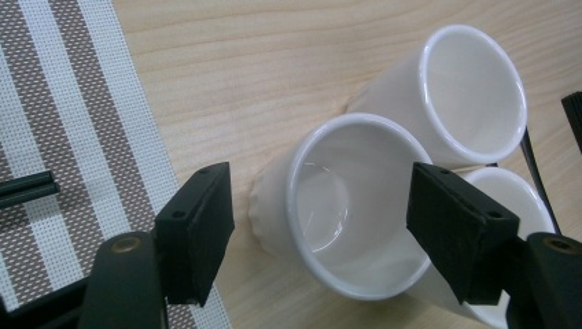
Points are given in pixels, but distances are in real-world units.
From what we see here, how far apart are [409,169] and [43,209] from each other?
0.15 metres

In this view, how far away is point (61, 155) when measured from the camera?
131 millimetres

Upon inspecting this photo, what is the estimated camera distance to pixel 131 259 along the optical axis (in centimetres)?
6.1

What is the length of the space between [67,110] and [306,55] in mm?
129

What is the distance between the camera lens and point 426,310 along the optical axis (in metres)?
0.18

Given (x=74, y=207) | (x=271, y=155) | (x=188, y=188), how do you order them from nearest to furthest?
(x=188, y=188) → (x=74, y=207) → (x=271, y=155)

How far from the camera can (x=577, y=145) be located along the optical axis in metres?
0.26

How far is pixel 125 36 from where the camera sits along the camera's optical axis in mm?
149

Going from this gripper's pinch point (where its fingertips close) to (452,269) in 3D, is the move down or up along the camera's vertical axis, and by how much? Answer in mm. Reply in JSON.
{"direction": "down", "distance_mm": 20}

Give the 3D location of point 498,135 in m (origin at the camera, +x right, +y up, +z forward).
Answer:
(0.097, 0.014, 0.138)

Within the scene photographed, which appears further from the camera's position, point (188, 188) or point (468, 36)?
point (468, 36)

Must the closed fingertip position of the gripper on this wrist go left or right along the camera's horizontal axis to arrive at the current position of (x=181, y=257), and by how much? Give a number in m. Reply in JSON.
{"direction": "left", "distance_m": 0.035}

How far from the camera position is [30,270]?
4.76 inches

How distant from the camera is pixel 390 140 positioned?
4.50 inches

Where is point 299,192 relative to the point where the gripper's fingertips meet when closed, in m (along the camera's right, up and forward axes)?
(-0.005, -0.008, 0.053)

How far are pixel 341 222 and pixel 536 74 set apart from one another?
0.24m

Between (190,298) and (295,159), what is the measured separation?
4.9 cm

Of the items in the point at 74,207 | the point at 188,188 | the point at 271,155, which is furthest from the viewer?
the point at 271,155

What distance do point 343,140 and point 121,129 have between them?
10.4cm

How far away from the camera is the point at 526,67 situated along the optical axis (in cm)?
25.8

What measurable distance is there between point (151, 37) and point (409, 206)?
0.484 ft

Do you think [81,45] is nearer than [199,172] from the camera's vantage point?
No

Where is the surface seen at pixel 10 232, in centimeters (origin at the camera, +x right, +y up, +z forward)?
(-11.5, -2.8, 12.1)

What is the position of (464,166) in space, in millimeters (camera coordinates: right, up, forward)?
(75, -1, 127)

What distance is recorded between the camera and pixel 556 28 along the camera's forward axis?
0.930ft

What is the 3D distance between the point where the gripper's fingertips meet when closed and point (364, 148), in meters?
0.03

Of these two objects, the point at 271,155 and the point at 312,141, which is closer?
the point at 312,141
